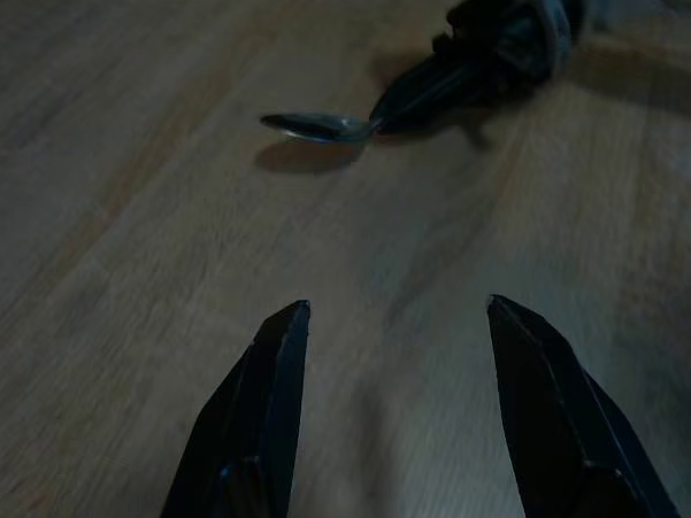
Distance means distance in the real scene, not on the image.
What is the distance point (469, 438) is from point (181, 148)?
0.215m

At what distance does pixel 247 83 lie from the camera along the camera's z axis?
0.302 meters

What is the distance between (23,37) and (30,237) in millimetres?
187

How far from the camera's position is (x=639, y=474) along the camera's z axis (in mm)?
62

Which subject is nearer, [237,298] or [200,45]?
[237,298]

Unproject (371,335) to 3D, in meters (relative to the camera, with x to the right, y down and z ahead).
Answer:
(0.012, 0.034, 0.208)

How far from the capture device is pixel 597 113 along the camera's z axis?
11.49 inches

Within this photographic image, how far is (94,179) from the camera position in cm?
25.5

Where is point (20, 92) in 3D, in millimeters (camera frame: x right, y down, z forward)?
(-206, -105, 294)

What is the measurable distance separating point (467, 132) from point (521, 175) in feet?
0.140

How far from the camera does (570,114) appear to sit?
29.1 centimetres

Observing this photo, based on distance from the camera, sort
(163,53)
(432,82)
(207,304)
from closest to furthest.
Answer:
(207,304), (432,82), (163,53)

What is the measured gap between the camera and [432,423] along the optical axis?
0.188m

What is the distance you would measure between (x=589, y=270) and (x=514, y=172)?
0.227ft

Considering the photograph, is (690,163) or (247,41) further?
(247,41)

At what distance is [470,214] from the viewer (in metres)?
0.245

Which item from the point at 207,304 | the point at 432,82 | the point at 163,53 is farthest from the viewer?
the point at 163,53

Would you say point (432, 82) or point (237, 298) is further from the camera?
point (432, 82)

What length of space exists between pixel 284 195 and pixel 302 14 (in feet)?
0.596

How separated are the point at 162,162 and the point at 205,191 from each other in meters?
0.035

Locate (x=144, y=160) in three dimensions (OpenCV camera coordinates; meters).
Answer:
(-0.114, -0.056, 0.263)

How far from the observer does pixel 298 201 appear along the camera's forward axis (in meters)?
0.248

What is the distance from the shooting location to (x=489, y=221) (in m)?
0.243
